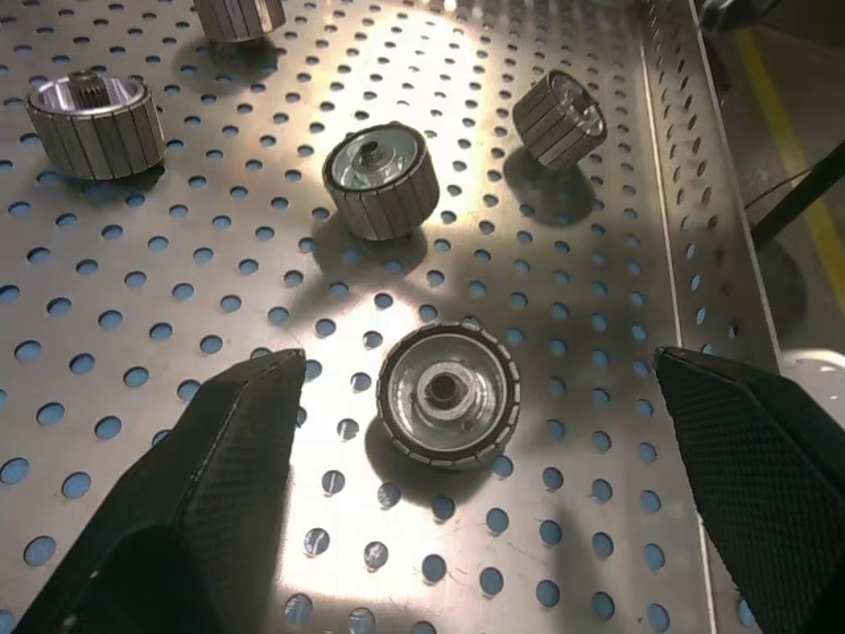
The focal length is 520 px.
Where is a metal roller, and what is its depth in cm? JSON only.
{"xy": [95, 122], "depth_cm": 15.1}
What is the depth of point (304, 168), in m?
0.19
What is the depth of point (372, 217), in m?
0.16
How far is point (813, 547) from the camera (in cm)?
6.2
